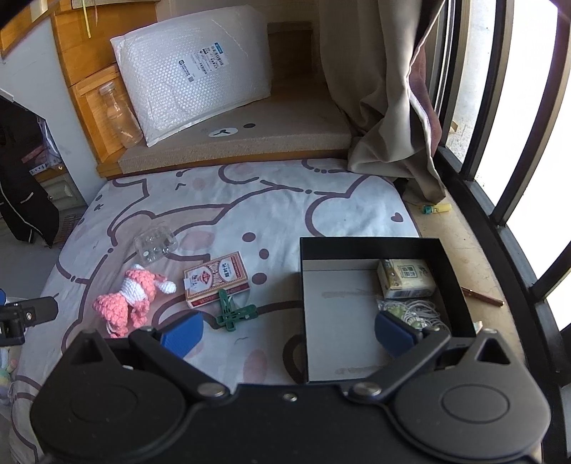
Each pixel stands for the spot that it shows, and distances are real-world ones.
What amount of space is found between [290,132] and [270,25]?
481mm

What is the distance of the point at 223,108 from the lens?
2.056 ft

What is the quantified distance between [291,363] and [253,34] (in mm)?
804

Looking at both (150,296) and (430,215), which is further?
(430,215)

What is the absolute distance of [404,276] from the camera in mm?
332

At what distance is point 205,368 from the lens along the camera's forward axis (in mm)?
285

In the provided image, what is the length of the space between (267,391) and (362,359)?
269mm

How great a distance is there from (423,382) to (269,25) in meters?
0.935

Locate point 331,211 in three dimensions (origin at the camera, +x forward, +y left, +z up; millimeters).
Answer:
(454, -70, 62)

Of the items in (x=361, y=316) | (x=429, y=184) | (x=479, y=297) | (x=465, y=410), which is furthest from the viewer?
(x=429, y=184)

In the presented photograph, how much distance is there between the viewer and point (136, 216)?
0.473 m

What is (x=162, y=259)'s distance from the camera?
39.6 cm

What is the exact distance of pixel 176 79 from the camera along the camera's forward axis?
20.03 inches

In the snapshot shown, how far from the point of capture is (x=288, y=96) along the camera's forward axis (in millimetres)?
691

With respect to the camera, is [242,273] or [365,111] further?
[365,111]

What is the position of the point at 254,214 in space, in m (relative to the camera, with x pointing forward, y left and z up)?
(0.454, 0.063, 0.057)

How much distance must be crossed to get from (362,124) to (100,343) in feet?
2.089

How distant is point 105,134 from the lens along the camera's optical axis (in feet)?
1.707

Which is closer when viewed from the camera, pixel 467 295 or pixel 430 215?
pixel 467 295

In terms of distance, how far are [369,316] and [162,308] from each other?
283 millimetres

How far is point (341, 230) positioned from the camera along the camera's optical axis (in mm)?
424

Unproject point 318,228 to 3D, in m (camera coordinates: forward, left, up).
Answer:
(0.427, -0.044, 0.031)

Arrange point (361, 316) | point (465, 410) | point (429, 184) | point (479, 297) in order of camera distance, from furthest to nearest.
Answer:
1. point (429, 184)
2. point (479, 297)
3. point (361, 316)
4. point (465, 410)
